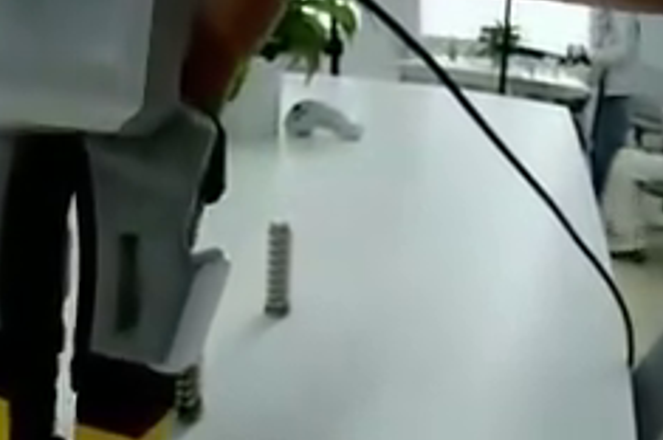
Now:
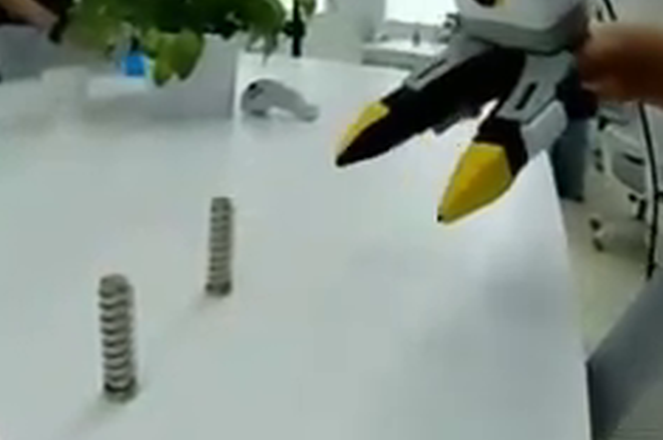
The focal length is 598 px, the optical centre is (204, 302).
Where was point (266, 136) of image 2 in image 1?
[311, 157]
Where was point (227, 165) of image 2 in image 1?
[274, 185]
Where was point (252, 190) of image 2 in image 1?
[301, 211]
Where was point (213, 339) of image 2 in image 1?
[272, 359]
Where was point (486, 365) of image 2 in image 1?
[535, 378]
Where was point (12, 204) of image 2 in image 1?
hidden
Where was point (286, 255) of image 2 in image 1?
[338, 275]
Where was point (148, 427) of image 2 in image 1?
out of view
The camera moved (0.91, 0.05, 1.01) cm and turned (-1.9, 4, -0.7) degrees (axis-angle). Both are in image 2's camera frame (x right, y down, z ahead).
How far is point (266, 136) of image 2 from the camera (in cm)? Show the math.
Same point in image 1: (311, 157)
Lens distortion: small
Without the rotation = (311, 157) rotated by (1.9, -4, 0.7) degrees = (271, 138)
Shift in x = 271 - 266 = 5 px, too small to triangulate
Estimated depth ≈ 76.9 cm
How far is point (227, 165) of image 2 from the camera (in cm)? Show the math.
Same point in image 1: (274, 185)
Lens distortion: small
Without the rotation = (274, 185) rotated by (1.9, -4, 0.7) degrees = (234, 166)
Shift in x = 234 - 227 = 7 px, too small to triangulate
Estimated depth ≈ 62.7 cm
